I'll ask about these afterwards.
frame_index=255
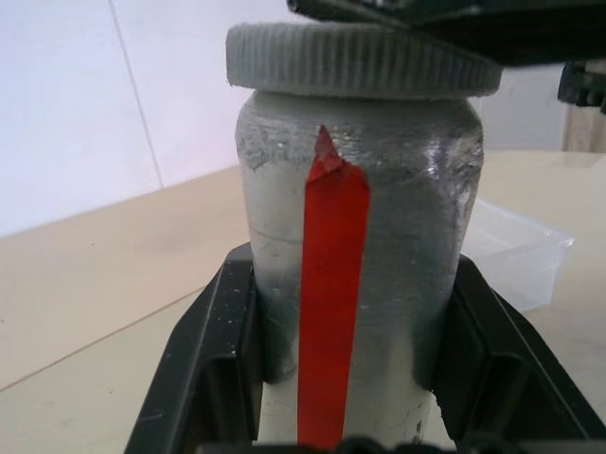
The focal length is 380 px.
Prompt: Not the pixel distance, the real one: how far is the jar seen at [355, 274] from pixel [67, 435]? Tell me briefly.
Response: roughly 7.8 inches

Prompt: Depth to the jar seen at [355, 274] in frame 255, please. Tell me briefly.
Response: Close to 2.4 inches.

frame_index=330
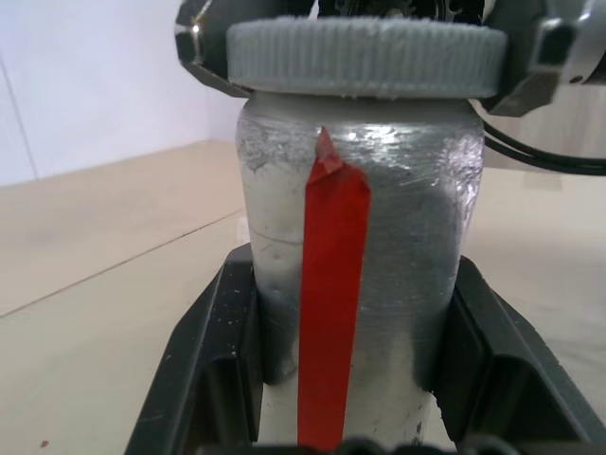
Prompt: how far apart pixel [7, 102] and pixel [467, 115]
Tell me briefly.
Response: 26.7 inches

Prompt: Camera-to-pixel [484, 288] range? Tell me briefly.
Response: 2.7 inches.

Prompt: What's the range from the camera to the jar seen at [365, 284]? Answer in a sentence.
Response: I'd estimate 2.4 inches.

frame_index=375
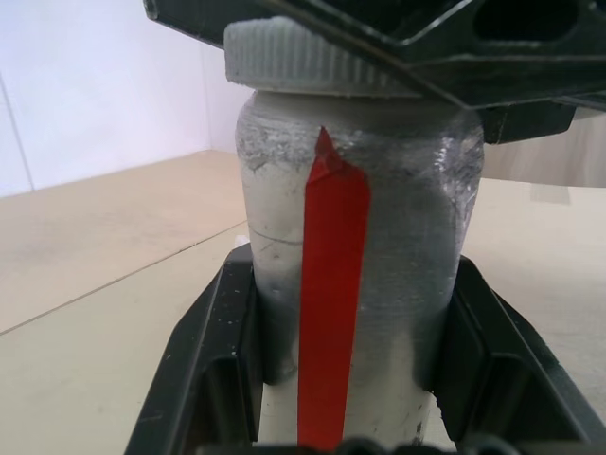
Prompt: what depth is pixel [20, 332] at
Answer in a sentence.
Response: It's 9.6 inches away.

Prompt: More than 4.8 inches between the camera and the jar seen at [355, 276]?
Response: Nope

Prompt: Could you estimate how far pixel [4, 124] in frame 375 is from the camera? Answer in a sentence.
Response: Pixel [4, 124] in frame 375 sits about 21.0 inches away.

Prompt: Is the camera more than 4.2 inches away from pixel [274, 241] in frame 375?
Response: Nope

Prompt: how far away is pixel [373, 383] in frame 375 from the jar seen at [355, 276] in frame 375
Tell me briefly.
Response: approx 0.9 inches

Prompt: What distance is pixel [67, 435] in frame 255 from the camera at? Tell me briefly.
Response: 7.1 inches, roughly.

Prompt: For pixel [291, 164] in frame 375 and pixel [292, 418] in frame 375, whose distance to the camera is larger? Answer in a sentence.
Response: Pixel [292, 418] in frame 375 is more distant.

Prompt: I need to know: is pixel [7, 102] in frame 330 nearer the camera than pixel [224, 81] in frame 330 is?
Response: Nope

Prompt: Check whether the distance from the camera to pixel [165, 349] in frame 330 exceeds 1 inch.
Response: Yep

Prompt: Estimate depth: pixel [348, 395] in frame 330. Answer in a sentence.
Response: It's about 2.7 inches away.

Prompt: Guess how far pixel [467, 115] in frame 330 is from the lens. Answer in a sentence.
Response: It's 2.4 inches away.

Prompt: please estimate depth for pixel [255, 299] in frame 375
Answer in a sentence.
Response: It's about 2.7 inches away.

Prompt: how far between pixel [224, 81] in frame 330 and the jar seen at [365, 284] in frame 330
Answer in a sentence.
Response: They're about 1.7 inches apart.

